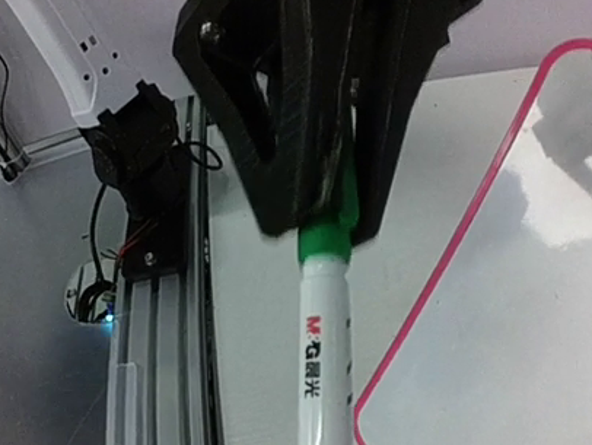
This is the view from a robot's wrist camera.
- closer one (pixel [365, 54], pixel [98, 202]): pixel [365, 54]
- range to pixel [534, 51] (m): 0.661
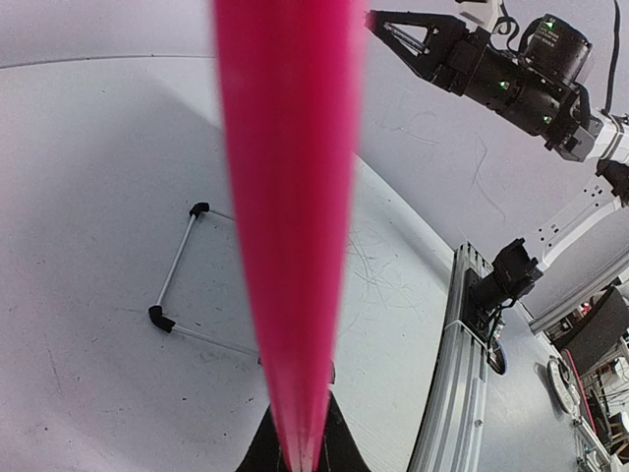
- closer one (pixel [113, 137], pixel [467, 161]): pixel [113, 137]
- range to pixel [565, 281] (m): 0.647
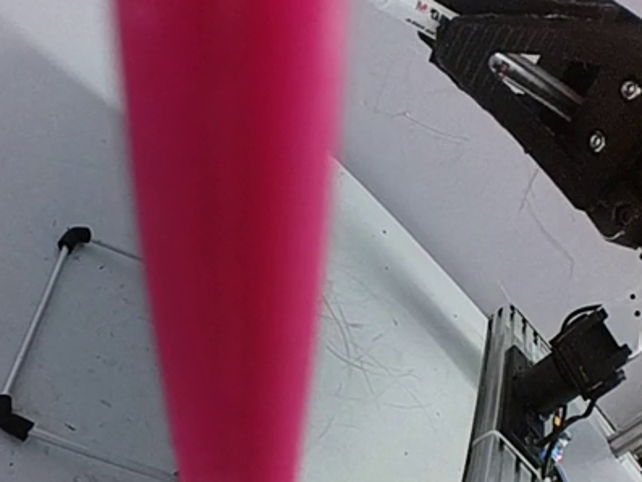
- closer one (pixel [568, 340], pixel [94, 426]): pixel [94, 426]
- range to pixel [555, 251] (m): 0.726
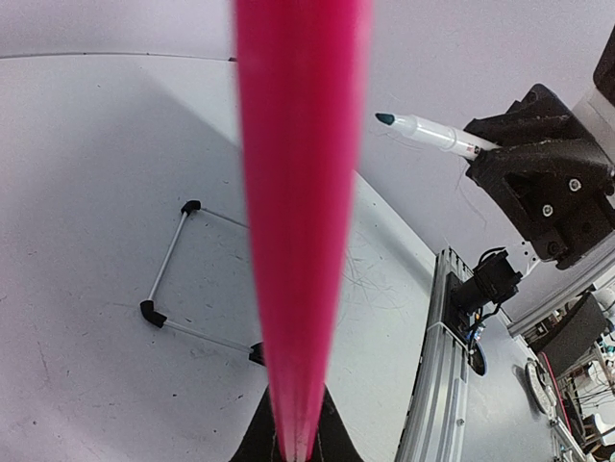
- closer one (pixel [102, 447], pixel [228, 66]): pixel [102, 447]
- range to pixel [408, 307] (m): 0.497
